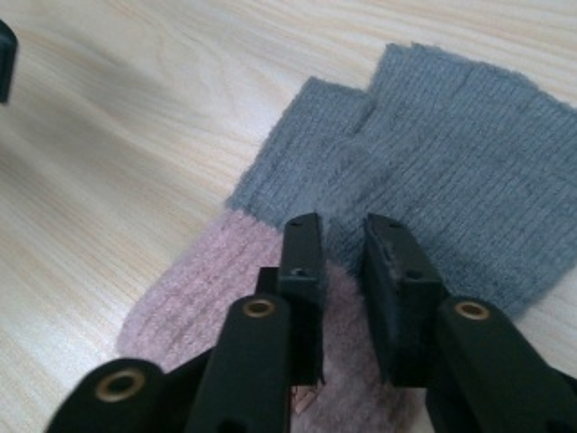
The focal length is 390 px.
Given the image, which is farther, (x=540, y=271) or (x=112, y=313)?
(x=112, y=313)

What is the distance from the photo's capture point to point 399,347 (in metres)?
0.069

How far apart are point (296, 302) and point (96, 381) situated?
0.033 m

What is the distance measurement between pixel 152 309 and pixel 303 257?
0.147 ft

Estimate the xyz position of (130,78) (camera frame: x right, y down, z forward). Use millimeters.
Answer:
(-78, -69, 198)

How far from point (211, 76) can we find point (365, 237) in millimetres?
130

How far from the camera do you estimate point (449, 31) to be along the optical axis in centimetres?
16.8

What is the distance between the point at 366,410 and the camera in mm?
83

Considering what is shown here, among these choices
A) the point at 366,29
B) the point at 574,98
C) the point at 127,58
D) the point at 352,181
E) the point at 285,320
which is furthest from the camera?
the point at 127,58

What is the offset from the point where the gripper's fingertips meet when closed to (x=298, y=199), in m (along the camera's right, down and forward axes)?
(-0.010, -0.011, 0.001)

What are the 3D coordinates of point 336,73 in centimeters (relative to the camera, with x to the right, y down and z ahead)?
(2.1, -6.4, 17.3)

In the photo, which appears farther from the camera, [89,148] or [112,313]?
[89,148]

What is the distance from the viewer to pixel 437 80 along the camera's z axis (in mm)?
138

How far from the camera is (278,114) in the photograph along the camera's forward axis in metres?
0.172

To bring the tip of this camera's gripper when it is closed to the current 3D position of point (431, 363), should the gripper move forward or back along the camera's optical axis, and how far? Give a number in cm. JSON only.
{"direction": "back", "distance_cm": 4.5}

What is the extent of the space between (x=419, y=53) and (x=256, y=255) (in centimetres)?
10.8

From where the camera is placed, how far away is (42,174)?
18.9 centimetres

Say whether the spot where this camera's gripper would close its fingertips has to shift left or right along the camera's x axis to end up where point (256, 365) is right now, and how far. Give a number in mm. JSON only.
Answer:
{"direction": "left", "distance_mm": 17}

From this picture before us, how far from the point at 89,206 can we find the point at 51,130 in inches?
2.02

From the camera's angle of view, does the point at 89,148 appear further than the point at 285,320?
Yes

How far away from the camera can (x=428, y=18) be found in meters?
0.173

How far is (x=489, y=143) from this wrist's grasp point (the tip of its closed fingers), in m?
0.054

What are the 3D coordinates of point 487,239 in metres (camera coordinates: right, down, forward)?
(0.050, 0.006, 0.096)

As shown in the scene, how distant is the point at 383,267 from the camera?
77 millimetres

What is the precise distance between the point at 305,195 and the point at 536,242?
0.061 metres

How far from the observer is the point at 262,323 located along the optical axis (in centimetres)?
6.3

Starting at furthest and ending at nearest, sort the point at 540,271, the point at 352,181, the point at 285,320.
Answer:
the point at 352,181
the point at 540,271
the point at 285,320
